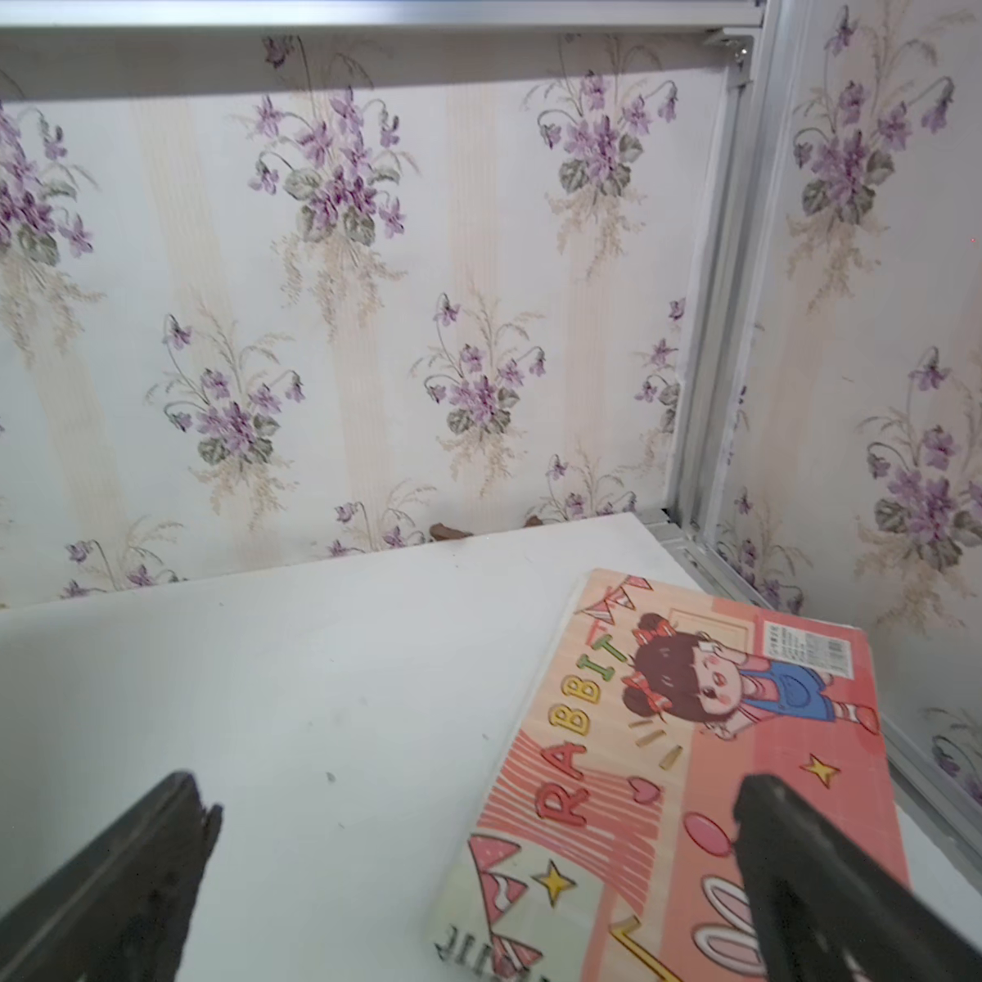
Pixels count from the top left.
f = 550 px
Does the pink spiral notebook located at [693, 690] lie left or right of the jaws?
Easy: right.
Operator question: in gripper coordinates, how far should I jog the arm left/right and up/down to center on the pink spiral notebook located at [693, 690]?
It's 14.5 cm to the right and 17.4 cm down.
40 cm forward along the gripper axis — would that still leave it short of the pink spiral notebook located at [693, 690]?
No.
